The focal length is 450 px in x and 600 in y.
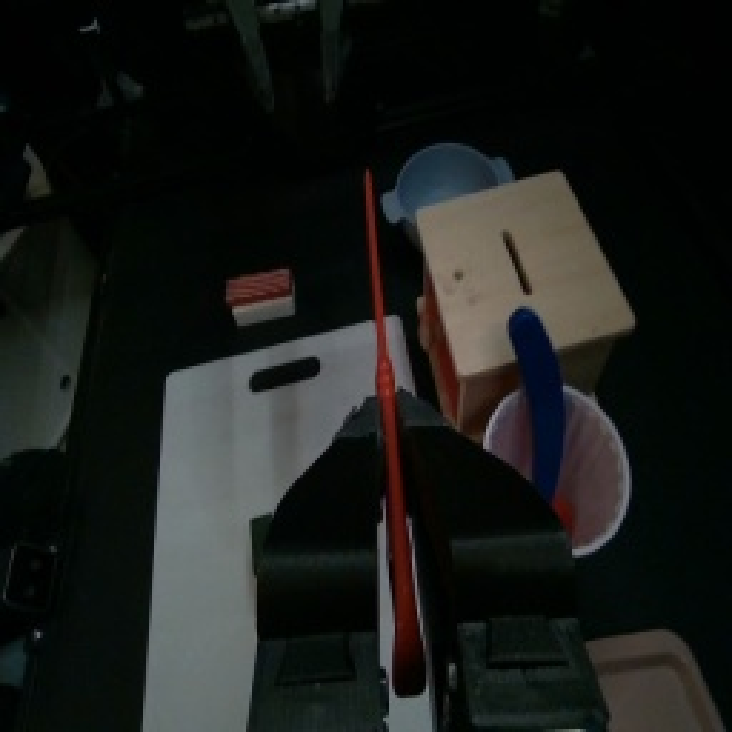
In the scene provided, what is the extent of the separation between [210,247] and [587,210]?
0.489 m

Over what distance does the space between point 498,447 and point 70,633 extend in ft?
1.312

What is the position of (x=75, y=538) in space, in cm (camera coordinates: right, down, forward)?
(-28.9, 12.7, 43.7)

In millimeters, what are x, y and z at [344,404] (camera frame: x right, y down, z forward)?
(-26, 30, 475)

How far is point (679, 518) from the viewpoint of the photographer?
40.0cm

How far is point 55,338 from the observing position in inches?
40.68

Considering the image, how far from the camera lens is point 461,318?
37.6cm

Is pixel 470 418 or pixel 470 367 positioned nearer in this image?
pixel 470 367

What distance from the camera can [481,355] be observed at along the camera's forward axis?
1.184 feet

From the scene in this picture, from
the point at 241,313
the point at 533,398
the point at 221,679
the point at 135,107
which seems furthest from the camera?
the point at 135,107

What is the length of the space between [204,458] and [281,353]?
119 mm

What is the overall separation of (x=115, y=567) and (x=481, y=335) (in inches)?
14.78

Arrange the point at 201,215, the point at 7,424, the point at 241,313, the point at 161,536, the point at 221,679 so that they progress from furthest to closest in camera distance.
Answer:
the point at 7,424 > the point at 201,215 > the point at 241,313 > the point at 161,536 > the point at 221,679

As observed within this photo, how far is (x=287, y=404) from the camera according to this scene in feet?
1.575

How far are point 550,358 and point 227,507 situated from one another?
0.313 metres

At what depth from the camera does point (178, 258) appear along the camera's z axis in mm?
585

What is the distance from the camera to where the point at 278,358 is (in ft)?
1.658

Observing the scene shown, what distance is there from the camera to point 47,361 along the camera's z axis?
101.2cm

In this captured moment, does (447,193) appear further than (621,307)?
Yes

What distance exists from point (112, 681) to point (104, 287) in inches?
14.27

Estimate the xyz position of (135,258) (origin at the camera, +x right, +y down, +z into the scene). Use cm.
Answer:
(-31.1, -10.8, 59.2)

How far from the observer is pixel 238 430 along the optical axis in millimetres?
472

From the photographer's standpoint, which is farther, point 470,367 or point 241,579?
point 241,579
